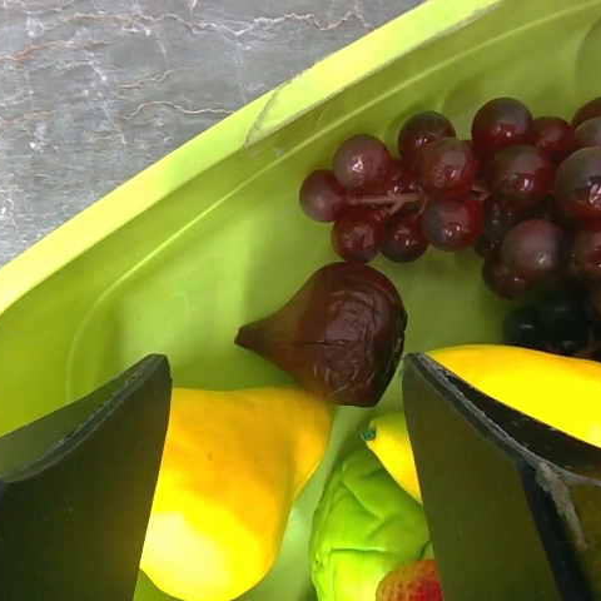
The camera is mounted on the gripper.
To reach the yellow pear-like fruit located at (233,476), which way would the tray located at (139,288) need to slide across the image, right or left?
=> right
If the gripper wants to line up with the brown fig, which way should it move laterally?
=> right
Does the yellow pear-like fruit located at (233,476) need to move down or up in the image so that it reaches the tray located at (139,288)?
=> up
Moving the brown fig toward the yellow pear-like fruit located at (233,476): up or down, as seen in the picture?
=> down
